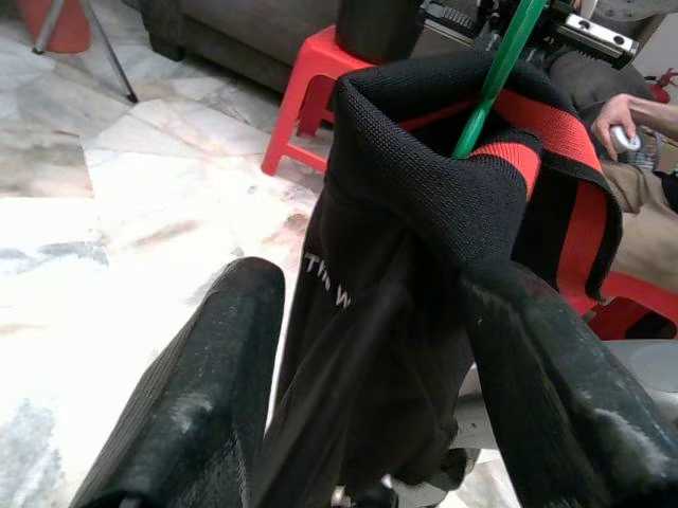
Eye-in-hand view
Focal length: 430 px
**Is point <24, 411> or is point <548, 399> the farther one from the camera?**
point <24, 411>

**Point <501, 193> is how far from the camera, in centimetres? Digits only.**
10

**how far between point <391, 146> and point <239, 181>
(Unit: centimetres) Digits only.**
128

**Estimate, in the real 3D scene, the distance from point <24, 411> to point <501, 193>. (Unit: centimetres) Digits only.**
93

